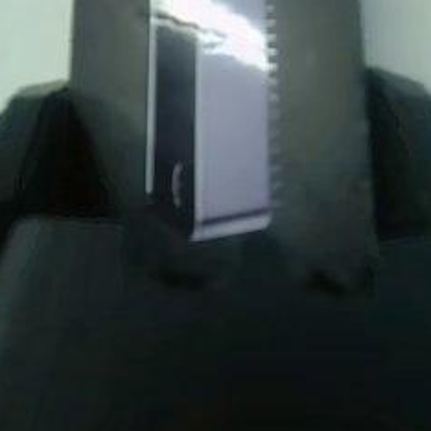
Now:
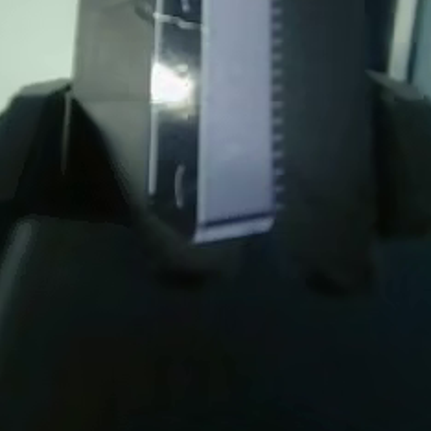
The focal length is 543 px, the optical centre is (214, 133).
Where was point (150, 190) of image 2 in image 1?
moved
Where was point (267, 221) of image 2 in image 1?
moved
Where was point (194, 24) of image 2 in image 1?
moved
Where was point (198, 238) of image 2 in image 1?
moved
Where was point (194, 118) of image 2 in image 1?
moved
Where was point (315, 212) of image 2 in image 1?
moved
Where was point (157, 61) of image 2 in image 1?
moved
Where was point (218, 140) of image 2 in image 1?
moved
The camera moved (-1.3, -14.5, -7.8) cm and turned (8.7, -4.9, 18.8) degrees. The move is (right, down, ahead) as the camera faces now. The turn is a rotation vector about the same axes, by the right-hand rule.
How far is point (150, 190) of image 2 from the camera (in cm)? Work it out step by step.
In image 1: it moved, so can't triangulate
Depth by eye ≈ 9.5 cm
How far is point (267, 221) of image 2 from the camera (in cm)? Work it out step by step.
In image 1: it moved, so can't triangulate
Depth by eye ≈ 8.9 cm
